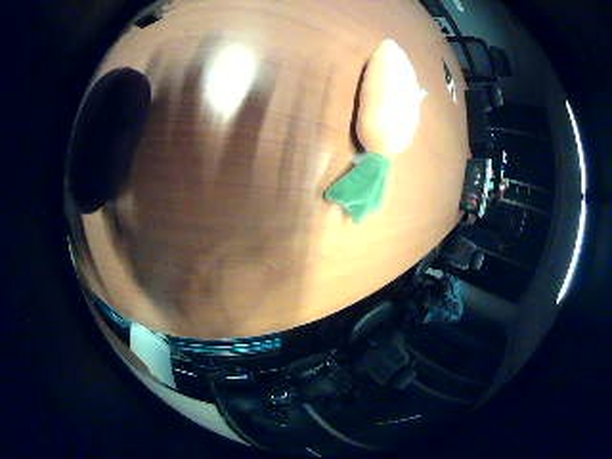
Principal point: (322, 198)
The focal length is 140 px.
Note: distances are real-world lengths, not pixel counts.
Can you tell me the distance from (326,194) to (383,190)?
0.060 metres

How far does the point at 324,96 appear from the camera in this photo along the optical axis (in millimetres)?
118

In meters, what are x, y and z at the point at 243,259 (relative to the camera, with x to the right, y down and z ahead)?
(-0.072, 0.058, 0.112)

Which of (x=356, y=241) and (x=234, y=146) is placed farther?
(x=356, y=241)

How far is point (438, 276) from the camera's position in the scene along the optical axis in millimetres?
1423

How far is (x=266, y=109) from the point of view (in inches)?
3.81

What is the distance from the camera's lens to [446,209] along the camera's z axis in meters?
0.460

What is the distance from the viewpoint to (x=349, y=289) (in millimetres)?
205

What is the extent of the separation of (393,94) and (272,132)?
11.0 cm

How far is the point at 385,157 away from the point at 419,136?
0.175 metres

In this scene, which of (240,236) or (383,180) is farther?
(383,180)

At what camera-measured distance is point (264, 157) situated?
4.15 inches

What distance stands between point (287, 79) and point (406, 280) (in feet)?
6.509

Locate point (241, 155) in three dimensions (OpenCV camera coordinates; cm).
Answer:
(-6.1, -3.0, 9.6)

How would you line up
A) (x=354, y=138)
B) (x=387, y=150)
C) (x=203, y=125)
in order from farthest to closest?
(x=354, y=138) > (x=387, y=150) > (x=203, y=125)

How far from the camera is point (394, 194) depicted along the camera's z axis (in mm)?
208

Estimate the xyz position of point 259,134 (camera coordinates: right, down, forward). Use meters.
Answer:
(-0.049, -0.047, 0.099)

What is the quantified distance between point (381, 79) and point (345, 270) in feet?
0.764

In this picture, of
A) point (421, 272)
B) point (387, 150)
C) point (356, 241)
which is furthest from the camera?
point (421, 272)

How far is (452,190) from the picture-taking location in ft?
1.542

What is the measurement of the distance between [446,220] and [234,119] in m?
0.789

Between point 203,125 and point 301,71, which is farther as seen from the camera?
point 301,71

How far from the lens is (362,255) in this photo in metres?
0.199
